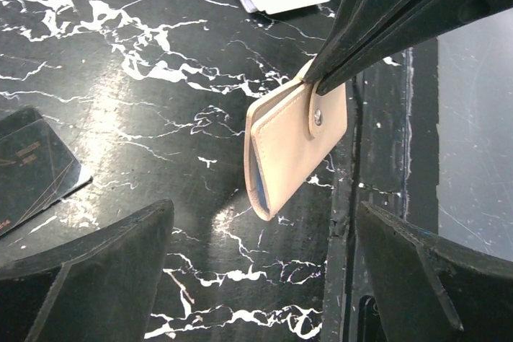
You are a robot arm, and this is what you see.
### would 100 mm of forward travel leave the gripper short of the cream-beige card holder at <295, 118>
no

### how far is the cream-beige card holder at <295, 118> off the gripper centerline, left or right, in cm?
1.7 to the right

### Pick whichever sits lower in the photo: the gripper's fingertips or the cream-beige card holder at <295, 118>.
the gripper's fingertips

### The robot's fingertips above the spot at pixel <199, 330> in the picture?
yes

